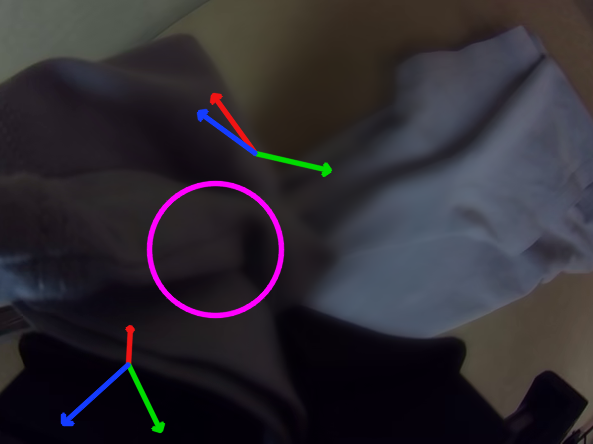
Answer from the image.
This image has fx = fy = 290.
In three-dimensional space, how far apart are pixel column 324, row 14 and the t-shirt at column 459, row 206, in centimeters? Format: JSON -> {"value_cm": 22.3}
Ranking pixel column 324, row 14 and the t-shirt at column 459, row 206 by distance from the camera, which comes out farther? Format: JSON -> {"value": "pixel column 324, row 14"}
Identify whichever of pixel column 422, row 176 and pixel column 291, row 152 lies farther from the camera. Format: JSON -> {"value": "pixel column 291, row 152"}
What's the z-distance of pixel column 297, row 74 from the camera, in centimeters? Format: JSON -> {"value_cm": 24.4}
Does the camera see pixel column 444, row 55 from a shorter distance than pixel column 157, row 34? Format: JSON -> {"value": true}
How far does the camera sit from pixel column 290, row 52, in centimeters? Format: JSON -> {"value_cm": 24.5}
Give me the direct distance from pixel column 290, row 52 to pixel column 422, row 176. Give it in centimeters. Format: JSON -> {"value_cm": 17.0}
